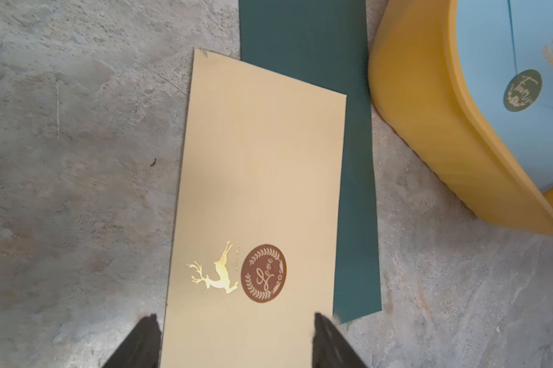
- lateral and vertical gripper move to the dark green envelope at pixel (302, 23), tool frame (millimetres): 41 to the right, 70 up
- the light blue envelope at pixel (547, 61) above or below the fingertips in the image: above
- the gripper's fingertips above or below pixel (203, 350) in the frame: above
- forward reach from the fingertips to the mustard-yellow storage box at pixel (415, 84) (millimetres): 121
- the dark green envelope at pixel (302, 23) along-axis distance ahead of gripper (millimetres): 148
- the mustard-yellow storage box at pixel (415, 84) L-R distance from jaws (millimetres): 108 to the right
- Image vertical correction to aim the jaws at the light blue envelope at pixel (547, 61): up
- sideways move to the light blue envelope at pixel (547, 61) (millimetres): 229 to the right
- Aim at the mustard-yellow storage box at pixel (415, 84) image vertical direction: up
